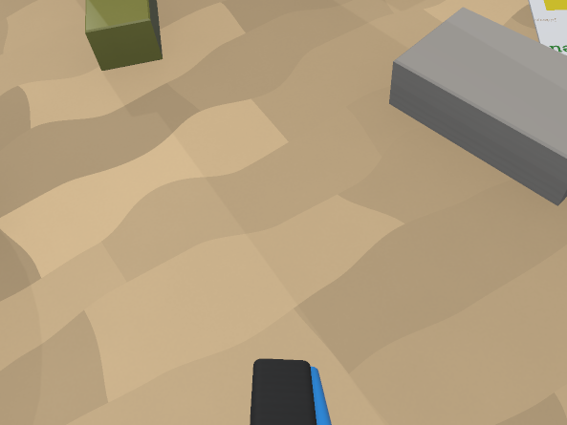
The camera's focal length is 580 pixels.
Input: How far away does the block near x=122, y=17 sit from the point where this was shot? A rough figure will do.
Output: about 19 centimeters
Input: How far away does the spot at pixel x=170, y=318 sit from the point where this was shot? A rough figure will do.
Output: about 14 centimeters
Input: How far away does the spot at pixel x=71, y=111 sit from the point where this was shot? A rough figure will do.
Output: about 19 centimeters
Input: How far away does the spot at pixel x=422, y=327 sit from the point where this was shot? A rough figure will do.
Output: about 14 centimeters
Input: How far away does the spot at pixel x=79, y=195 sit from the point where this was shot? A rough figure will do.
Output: about 17 centimeters
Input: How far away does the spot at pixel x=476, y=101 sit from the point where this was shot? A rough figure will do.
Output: about 15 centimeters
